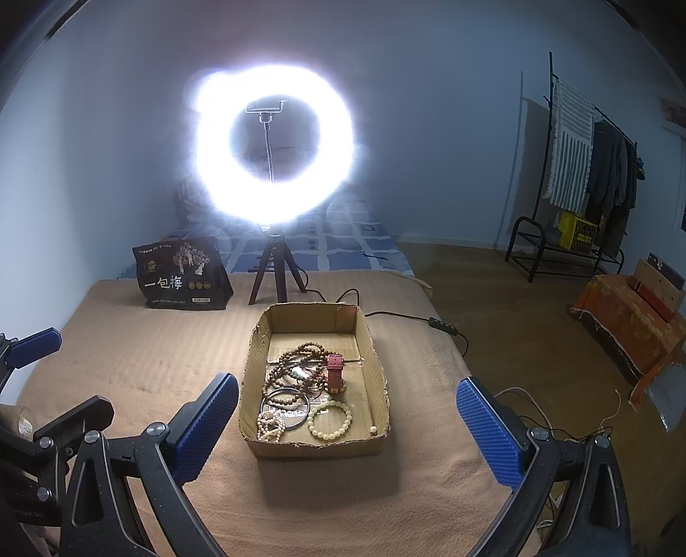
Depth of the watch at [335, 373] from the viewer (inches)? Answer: about 13.5 inches
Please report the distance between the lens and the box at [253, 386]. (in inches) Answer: about 13.2 inches
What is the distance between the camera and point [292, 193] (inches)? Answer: about 16.5 inches
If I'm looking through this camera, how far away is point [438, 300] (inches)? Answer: about 48.9 inches
